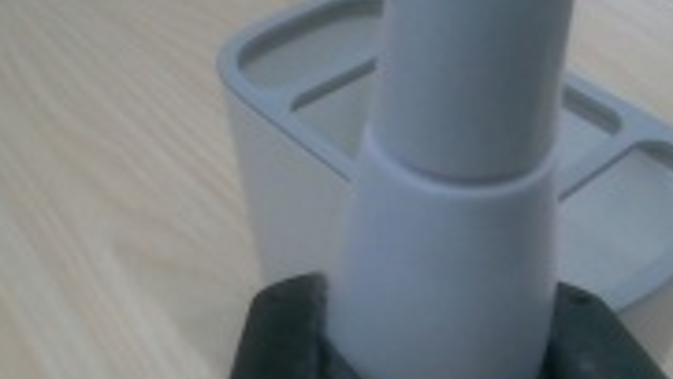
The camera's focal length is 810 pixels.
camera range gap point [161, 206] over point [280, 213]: 11.1 centimeters
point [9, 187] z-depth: 38.6 centimeters
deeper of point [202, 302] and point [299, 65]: point [202, 302]
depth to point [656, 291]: 18.1 centimeters
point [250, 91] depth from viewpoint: 24.0 centimeters
